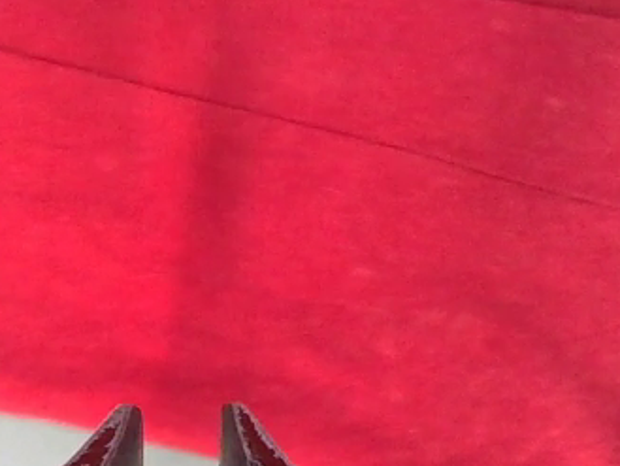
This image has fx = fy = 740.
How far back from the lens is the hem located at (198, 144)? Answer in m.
About 0.169 m
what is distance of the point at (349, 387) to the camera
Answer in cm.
About 18.3 cm
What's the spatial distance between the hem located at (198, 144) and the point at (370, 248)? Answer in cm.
About 4.6 cm
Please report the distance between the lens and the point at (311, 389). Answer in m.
About 0.182 m
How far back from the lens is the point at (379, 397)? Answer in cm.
About 18.4 cm
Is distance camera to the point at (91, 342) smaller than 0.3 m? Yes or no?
Yes
